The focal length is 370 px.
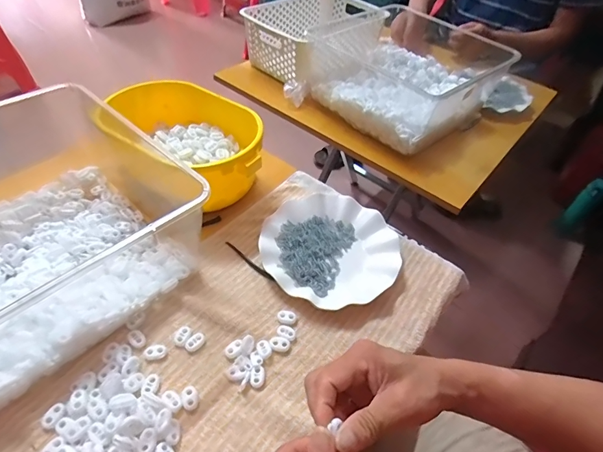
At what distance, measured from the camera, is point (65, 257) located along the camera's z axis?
1.475 feet

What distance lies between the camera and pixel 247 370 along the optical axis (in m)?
0.388

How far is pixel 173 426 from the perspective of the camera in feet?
1.133

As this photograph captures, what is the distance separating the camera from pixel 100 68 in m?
2.320

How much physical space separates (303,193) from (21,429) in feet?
1.398

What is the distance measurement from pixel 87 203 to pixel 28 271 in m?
0.123

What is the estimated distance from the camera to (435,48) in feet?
3.551

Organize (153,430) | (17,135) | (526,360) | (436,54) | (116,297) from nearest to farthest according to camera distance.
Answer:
1. (153,430)
2. (116,297)
3. (526,360)
4. (436,54)
5. (17,135)

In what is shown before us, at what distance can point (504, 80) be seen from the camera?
880 millimetres

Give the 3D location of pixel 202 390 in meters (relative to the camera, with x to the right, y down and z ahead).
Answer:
(-0.100, 0.167, 0.379)

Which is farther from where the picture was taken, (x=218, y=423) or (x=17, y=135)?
(x=17, y=135)

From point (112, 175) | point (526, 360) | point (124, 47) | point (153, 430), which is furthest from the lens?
point (124, 47)

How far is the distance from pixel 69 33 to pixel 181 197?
2314mm

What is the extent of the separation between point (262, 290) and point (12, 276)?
0.971ft

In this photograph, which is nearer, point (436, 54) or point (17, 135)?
point (436, 54)

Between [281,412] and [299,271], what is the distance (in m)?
0.161

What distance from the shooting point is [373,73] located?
79.4 centimetres

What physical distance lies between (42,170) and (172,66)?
212.1cm

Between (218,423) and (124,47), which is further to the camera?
(124,47)

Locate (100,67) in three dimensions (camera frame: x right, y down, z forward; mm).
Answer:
(-1246, -984, 2319)

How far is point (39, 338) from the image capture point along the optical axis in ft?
1.201

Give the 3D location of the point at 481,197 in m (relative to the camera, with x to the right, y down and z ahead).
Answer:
(0.664, -0.104, 1.379)

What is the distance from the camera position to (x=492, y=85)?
85.4cm
